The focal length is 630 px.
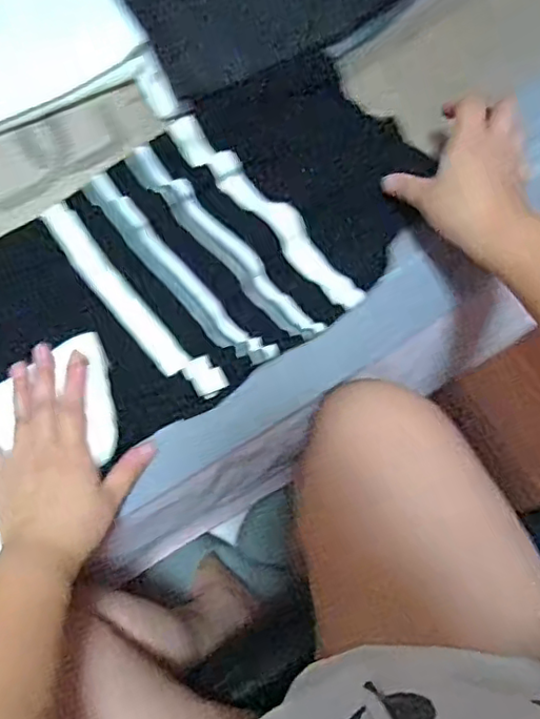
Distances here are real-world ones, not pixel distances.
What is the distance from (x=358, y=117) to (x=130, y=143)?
21.5 cm

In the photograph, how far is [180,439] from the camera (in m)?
0.52

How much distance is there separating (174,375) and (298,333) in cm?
10.9

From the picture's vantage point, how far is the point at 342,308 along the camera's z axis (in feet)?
1.76

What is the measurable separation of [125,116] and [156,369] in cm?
25.3

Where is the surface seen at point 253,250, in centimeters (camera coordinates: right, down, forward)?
(-1.6, -9.4, 54.4)

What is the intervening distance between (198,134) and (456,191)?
0.778 ft

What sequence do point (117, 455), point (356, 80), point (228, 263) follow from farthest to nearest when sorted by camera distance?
point (356, 80), point (228, 263), point (117, 455)

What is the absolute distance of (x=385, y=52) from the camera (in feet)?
1.98

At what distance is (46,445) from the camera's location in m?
0.48

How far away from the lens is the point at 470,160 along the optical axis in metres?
0.49

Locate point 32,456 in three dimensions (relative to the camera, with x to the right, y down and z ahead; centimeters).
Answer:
(-18.5, 7.6, 47.2)

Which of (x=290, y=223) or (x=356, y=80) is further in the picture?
(x=356, y=80)

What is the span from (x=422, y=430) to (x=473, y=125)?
0.25 m

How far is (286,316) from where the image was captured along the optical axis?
531mm

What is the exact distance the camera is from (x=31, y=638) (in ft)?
1.24

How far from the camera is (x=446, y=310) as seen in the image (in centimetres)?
58.9

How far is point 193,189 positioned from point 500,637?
1.456 ft

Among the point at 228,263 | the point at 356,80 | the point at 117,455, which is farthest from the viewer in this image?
the point at 356,80

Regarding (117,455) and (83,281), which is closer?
(117,455)

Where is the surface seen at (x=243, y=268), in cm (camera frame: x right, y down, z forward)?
(-2.4, -7.7, 53.8)

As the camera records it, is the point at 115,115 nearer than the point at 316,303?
No

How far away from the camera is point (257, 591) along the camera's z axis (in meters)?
0.86
